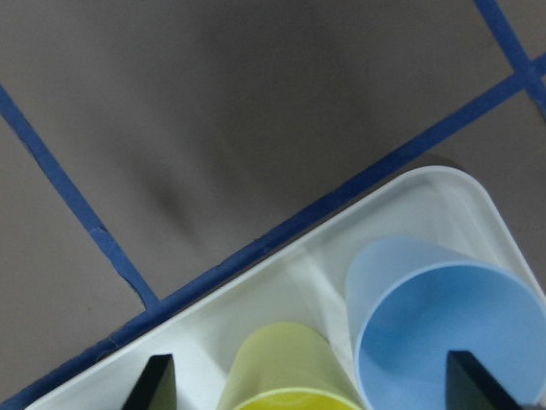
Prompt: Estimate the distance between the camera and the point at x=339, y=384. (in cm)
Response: The point at x=339, y=384 sits about 18.5 centimeters away.

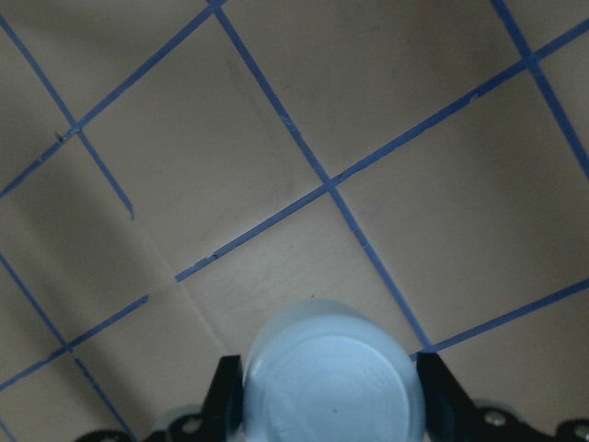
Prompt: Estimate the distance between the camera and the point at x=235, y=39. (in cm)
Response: The point at x=235, y=39 sits about 48.0 centimeters away.

